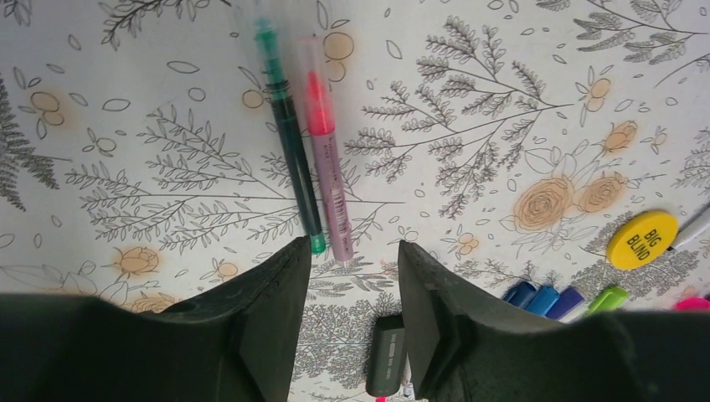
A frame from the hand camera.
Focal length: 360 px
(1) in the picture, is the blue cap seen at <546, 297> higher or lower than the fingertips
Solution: Lower.
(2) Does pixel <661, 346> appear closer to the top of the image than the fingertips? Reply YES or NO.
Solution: NO.
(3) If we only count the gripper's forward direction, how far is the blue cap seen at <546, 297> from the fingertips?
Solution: Roughly 4 cm.
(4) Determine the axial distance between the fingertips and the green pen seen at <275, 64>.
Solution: Roughly 5 cm.
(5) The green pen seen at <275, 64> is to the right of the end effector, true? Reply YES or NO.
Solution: NO.
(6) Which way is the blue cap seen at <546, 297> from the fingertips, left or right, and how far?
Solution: Right by 14 cm.
